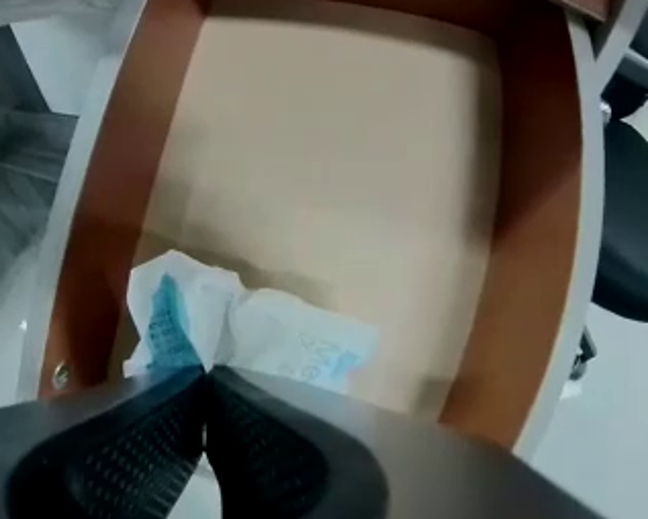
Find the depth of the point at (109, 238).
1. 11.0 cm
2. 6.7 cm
1
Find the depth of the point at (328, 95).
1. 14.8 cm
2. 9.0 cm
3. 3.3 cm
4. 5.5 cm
1
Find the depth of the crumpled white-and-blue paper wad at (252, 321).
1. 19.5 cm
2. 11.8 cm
2
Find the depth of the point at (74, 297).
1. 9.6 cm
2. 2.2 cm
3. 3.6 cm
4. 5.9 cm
1
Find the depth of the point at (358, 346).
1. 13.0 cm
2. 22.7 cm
1
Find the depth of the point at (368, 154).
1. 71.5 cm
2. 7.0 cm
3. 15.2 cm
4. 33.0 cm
3
